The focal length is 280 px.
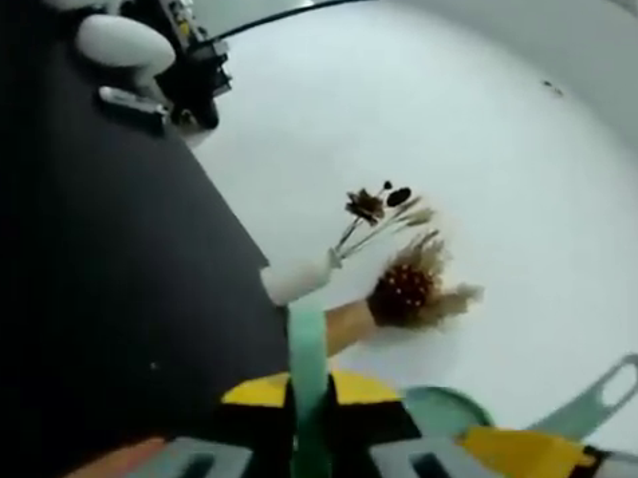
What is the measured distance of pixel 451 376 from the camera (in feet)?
1.608

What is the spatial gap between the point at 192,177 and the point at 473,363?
0.618 m

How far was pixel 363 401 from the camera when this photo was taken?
74mm

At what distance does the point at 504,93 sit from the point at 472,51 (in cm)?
44.0

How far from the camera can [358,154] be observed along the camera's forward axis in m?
0.819

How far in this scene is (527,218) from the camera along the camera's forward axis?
0.624 metres

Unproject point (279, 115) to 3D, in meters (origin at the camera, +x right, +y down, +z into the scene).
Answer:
(-0.146, -0.461, 0.976)

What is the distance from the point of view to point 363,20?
143.7cm

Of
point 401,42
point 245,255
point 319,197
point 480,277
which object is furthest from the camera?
point 401,42

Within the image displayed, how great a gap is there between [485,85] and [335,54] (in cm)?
73.7

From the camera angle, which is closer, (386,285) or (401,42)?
(386,285)

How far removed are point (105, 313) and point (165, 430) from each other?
54 millimetres

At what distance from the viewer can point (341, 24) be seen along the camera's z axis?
1.426 m

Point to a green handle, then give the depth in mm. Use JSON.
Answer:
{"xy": [306, 358], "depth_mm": 88}

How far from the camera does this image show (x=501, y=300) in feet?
1.779

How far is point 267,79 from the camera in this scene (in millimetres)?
1146

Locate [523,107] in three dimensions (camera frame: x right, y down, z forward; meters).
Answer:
(0.860, -0.549, 0.852)

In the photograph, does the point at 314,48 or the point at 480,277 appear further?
the point at 314,48

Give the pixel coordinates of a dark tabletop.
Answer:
(58, 317)
